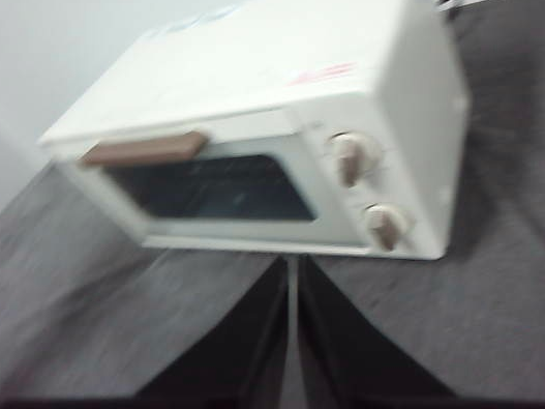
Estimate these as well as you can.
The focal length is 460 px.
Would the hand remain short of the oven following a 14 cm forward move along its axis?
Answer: yes
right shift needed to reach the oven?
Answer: no
